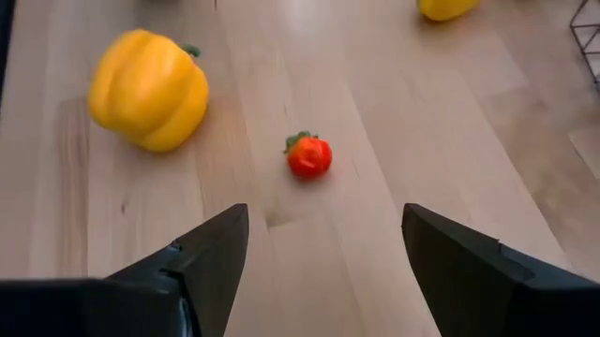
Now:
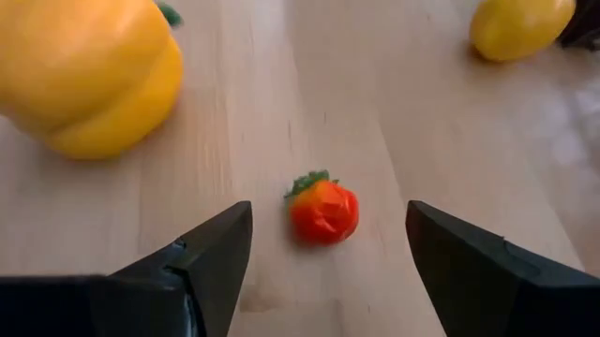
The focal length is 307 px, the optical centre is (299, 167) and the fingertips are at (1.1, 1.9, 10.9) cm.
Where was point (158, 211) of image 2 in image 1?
[210, 177]
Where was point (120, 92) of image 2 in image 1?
[174, 108]
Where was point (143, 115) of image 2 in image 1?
[188, 120]
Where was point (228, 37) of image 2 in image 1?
[234, 53]
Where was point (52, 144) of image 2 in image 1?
[143, 145]
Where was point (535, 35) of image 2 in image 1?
out of view
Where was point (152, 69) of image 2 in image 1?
[189, 89]
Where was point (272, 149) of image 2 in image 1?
[274, 124]
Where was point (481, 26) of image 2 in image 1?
[420, 0]
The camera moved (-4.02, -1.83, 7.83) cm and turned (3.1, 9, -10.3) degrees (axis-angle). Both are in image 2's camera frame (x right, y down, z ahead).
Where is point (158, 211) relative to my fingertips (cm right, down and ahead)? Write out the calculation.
Match in image 1: (210, 177)
Lens distortion: small
With the camera's turn undone = (210, 177) rotated by (-3.1, -9, 10.3) degrees = (153, 173)
Parallax in y = 173 − 211 = -38 px
Pixels from centre = 173 − 167 = 6 px
Depth = (focal length × move down − pixels from centre × move ahead) / parallax = (307 × (-1.83) − 6 × 7.83) / (-38) = (-561.81 − 46.98) / (-38) = -608.79 / (-38) = 16.0 cm
Right of the camera = (x − centre x) × depth / focal length = (158 − 299) × 16.0 / 307 = -7.3 cm
Down from the camera = (y − centre y) × depth / focal length = (211 − 167) × 16.0 / 307 = 2.3 cm
From the fingertips = (right, down, depth) − fingertips = (-7.3, 2.3, 16.0) − (1.1, 1.9, 10.9) = (-8.4, 0.4, 5.1) cm
If I closed now, would that point be between the fingertips? no
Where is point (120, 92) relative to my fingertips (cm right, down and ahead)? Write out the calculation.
Match in image 1: (174, 108)
Lens distortion: small
With the camera's turn undone = (174, 108) rotated by (-3.1, -9, 10.3) degrees = (128, 94)
Parallax in x = 128 − 120 = 8 px, too small to triangulate
Depth ≈ 12.5 cm
Right of the camera = (x − centre x) × depth / focal length = (120 − 299) × 12.5 / 307 = -7.3 cm
Down from the camera = (y − centre y) × depth / focal length = (92 − 167) × 12.5 / 307 = -3.1 cm
From the fingertips = (right, down, depth) − fingertips = (-7.3, -3.1, 12.5) − (1.1, 1.9, 10.9) = (-8.4, -5.0, 1.6) cm
If I closed now, would that point be between the fingertips? no
